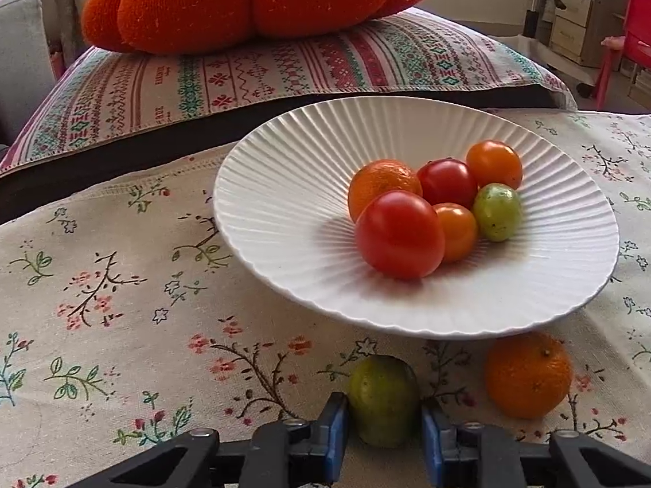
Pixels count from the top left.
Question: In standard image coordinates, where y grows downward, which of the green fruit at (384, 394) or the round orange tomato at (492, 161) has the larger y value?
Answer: The green fruit.

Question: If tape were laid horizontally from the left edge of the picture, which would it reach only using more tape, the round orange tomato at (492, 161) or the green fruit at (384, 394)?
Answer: The round orange tomato.

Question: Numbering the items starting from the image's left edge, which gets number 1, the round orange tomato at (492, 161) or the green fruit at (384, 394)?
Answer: The green fruit.

